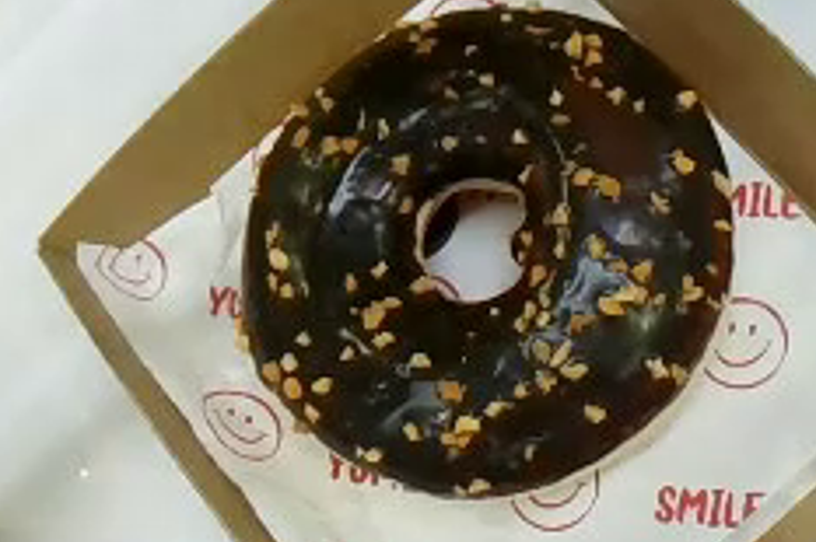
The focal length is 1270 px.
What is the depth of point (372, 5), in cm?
24.9
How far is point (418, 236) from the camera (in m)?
0.231
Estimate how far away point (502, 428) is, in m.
0.211
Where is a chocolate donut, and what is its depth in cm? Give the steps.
Pixel: (436, 389)
Endpoints: (246, 251), (730, 251)
Apparent span = 730 − 246 = 484 px
Real span ≈ 8.8 cm
Distance = focal length × real span / apparent span = 1270 × 8.8 / 484 = 23.1 cm
